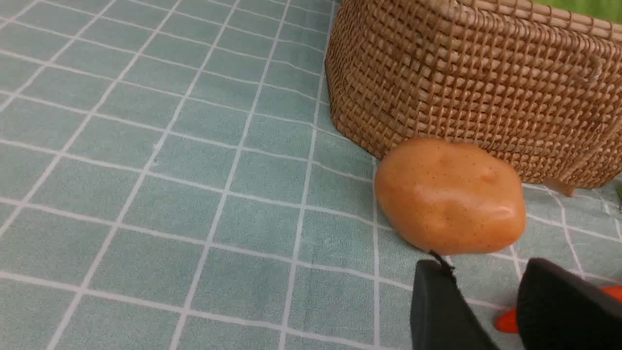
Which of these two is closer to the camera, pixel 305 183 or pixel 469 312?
pixel 469 312

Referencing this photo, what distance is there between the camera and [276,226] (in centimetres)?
25.5

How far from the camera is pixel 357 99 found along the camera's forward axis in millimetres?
313

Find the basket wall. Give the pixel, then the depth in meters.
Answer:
(475, 92), 0.278 meters

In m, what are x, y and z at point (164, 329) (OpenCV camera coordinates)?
(-0.068, 0.068, 0.200)

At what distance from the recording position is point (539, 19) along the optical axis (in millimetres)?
253

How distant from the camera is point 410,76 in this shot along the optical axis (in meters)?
0.276

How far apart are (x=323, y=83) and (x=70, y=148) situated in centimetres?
19.8

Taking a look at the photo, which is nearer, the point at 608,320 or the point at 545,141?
the point at 608,320

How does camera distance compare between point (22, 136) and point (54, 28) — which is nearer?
point (22, 136)

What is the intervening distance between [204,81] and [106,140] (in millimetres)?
93

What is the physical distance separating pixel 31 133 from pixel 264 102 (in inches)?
5.99

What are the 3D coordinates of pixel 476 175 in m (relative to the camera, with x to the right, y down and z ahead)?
(0.088, -0.003, 0.238)

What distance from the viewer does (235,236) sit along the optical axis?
0.244 m

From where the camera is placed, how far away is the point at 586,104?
290mm

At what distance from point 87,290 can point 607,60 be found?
0.313 metres

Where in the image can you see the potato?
(449,196)

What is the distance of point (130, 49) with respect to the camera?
1.117 feet

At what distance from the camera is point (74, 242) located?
22.0 centimetres
